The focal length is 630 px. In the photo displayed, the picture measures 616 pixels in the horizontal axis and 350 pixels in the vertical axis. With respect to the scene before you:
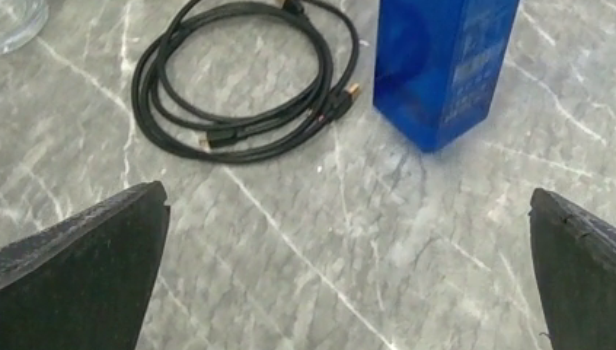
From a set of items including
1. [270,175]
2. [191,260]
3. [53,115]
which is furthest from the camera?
[53,115]

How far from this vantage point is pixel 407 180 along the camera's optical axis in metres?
0.425

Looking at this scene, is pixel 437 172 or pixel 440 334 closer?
pixel 440 334

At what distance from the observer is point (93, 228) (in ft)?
0.384

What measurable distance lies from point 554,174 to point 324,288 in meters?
0.176

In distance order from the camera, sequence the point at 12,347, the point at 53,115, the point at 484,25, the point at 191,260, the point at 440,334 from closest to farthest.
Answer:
the point at 12,347 < the point at 484,25 < the point at 440,334 < the point at 191,260 < the point at 53,115

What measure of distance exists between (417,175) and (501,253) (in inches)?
3.03

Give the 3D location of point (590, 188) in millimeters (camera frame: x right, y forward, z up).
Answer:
(192, 410, -10)

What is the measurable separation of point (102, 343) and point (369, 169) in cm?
32.3

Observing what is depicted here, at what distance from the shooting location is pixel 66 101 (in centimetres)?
48.7

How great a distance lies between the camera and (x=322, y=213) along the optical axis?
0.414 metres

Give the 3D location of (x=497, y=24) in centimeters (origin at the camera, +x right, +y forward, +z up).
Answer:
(10.4, 33.3, 8.3)

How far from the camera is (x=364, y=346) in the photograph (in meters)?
0.363

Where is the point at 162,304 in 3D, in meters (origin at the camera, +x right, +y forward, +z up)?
(-0.084, 0.388, -0.075)

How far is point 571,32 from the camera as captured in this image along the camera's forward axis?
498mm

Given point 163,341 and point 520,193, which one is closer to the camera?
point 163,341

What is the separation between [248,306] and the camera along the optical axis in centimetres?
38.1

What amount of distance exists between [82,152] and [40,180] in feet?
0.106

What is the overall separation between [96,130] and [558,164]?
12.96 inches

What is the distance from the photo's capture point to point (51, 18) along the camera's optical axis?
54.5cm

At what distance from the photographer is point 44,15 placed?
1.774ft

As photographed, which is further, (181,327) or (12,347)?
(181,327)

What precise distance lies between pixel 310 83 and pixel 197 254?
15.1 cm
